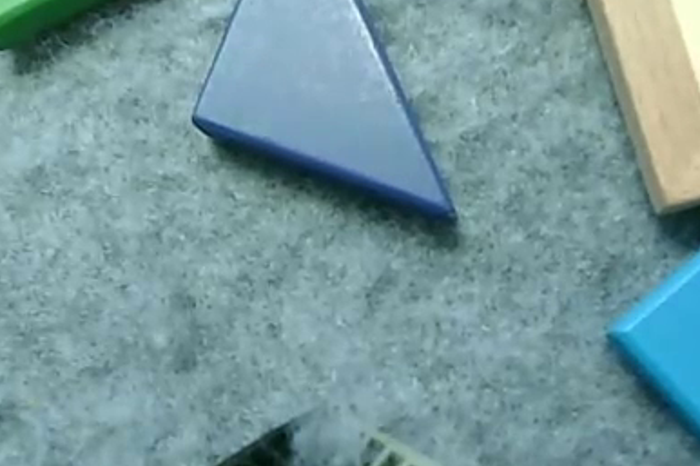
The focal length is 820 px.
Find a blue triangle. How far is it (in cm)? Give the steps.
Location: (300, 91)
Edges: (197, 124), (377, 44)
Size in the image = sqrt((377 - 197)^2 + (124 - 44)^2) = 197 px
Physical size: about 3.2 cm
Distance = focal length * physical size / size in the image = 820 * 3.2 / 197 = 13.3 cm
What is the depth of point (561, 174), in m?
0.132
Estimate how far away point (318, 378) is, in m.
0.135
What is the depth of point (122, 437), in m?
0.140
